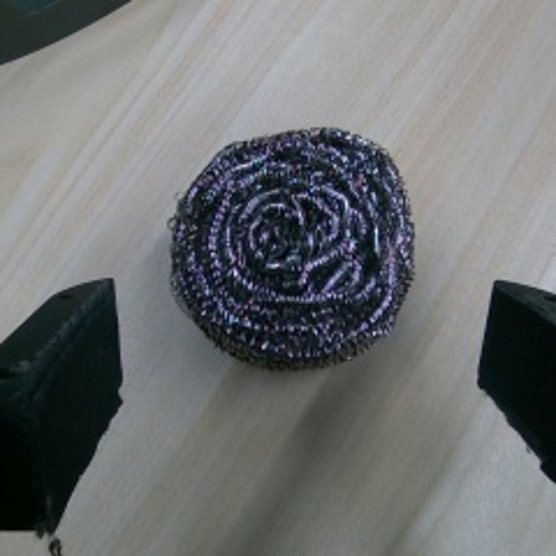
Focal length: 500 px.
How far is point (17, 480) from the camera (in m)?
0.068
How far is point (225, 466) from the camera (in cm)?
13.3
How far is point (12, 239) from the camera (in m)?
0.156
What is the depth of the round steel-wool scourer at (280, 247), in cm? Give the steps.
Actual span ≈ 5.3 cm
Opposite edges: (172, 247), (411, 247)
Span in pixels = 411 - 172 = 239 px
Depth = focal length × actual span / span in pixels = 500 × 5.3 / 239 = 11.1 cm
